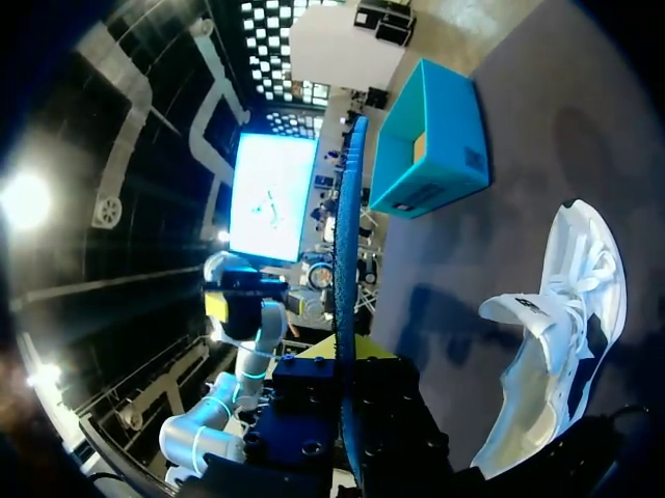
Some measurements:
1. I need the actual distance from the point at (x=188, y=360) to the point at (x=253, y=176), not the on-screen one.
5.38 metres
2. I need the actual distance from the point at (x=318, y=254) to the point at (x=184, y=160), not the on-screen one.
3.60 metres
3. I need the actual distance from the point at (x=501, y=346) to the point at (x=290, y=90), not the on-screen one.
6.66 metres
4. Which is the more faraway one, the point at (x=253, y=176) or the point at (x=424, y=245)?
The point at (x=253, y=176)
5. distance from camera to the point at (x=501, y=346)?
0.24 metres
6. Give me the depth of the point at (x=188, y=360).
4.07 metres
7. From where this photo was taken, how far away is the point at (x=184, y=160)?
3.37 metres
